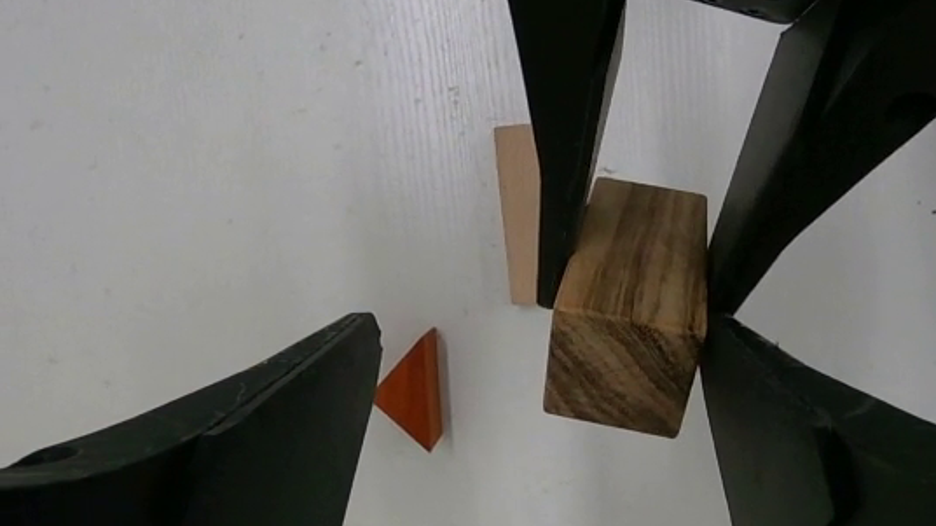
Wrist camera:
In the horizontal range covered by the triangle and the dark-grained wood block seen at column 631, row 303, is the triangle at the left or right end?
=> left
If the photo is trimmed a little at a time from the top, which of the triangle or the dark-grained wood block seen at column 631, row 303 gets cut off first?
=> the dark-grained wood block
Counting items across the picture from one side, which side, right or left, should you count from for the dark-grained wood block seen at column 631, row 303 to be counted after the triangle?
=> left
